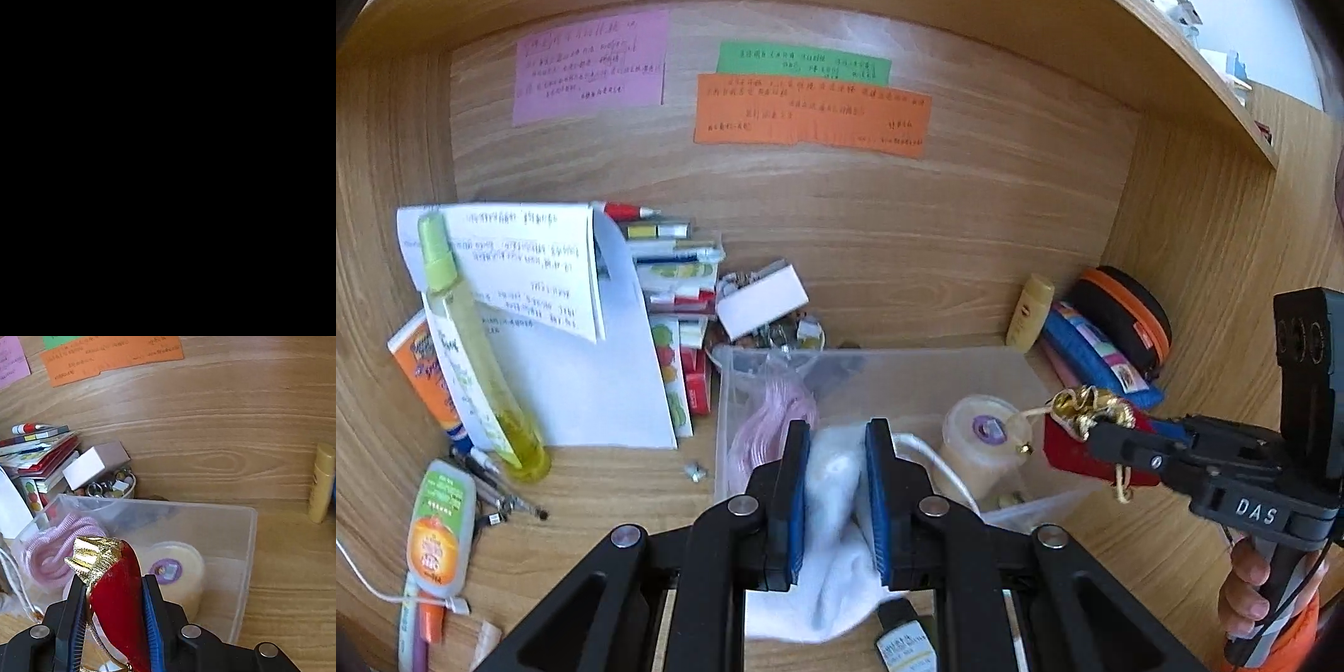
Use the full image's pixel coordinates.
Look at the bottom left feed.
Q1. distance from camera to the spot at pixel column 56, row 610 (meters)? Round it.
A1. 0.08 m

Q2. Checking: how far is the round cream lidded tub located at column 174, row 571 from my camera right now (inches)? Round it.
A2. 8 in

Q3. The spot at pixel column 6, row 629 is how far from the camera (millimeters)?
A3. 242 mm

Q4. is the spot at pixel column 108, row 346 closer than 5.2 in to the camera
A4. No

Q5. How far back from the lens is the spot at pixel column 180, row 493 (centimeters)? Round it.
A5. 41 cm

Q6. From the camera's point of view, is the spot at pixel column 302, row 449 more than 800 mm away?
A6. No

